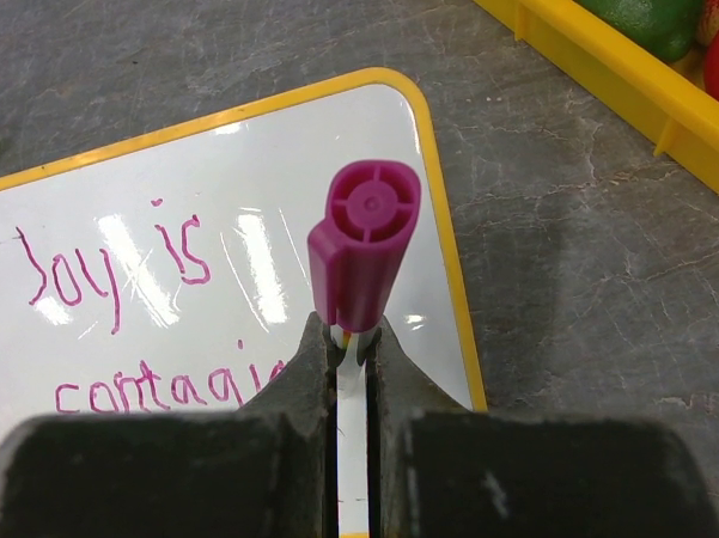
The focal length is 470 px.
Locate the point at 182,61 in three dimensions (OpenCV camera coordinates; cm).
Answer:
(-17.1, -20.0, 44.8)

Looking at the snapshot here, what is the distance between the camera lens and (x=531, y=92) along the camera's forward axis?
0.313 metres

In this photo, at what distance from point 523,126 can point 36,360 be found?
1.050ft

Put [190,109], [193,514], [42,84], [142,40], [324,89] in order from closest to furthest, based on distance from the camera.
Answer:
[193,514]
[324,89]
[190,109]
[142,40]
[42,84]

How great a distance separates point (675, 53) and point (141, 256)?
29.6 cm

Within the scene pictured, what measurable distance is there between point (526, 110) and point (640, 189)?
8.9 cm

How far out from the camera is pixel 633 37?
0.816 ft

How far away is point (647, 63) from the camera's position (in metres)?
0.227

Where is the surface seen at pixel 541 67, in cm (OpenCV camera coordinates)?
(12.5, -13.8, 31.8)

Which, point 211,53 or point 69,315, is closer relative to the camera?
point 69,315

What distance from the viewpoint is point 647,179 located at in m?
0.269

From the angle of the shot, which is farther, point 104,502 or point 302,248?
point 302,248

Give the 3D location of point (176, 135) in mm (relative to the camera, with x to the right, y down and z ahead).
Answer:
(-77, -56, 195)

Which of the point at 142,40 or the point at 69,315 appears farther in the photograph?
the point at 142,40

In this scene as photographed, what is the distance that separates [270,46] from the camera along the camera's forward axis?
1.358ft

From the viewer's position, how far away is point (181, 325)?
0.219 metres

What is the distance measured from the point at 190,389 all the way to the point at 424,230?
0.453ft

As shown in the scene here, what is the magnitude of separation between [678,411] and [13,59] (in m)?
0.732

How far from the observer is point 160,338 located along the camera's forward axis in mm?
224

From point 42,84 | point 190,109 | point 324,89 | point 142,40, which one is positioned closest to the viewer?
point 324,89

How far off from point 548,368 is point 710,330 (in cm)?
8.1

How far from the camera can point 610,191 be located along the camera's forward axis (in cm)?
27.4

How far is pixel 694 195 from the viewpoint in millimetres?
258
